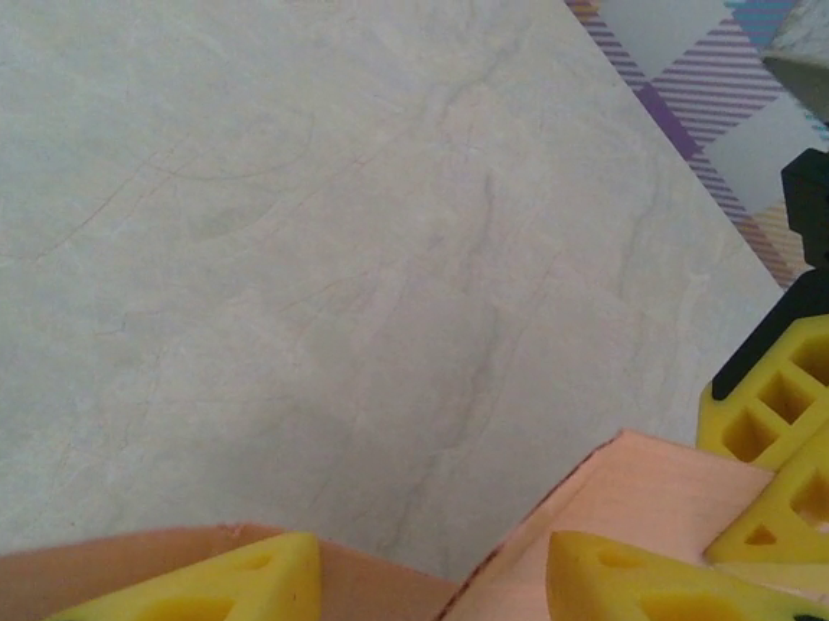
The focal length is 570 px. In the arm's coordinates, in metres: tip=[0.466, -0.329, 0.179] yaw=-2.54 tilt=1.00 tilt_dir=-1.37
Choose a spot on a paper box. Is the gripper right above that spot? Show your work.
Paper box: pixel (650, 481)
Spot straight below the gripper: (222, 589)
Offset right in the picture ≈ 0.036 m
Offset up in the picture ≈ 0.013 m
Picture right, in the arm's axes = (cos(yaw), sin(yaw)) = (cos(-2.54), sin(-2.54)) = (-0.824, -0.566)
Picture up, in the arm's axes = (-sin(yaw), cos(yaw)) = (0.566, -0.824)
Move = offset right × picture right + offset up × picture up = 0.036 × (-0.824, -0.566) + 0.013 × (0.566, -0.824) = (-0.022, -0.031) m
Target = tip + move = (0.466, -0.329) + (-0.022, -0.031) = (0.444, -0.360) m
Distance to move = √((-0.022)² + (-0.031)²) = 0.038 m
Lined up (within 0.02 m)? 0.038 ≥ 0.02, so no
